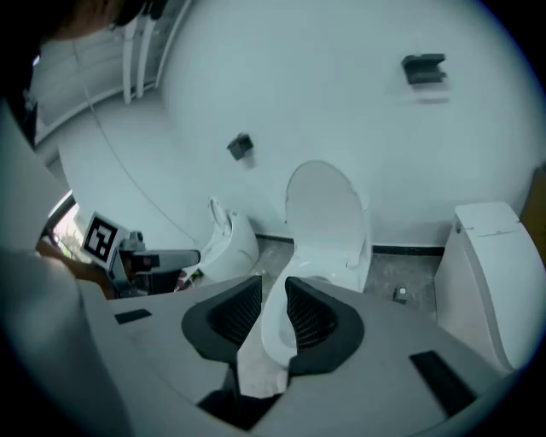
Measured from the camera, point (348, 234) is 47.9 cm away.
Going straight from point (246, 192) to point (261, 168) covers 36.5 cm.
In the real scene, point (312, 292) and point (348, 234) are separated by 49.2 cm, point to point.
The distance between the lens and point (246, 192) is 126.5 cm.
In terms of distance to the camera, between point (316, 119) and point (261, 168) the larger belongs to point (261, 168).
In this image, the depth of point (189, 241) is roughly 159.9 cm.
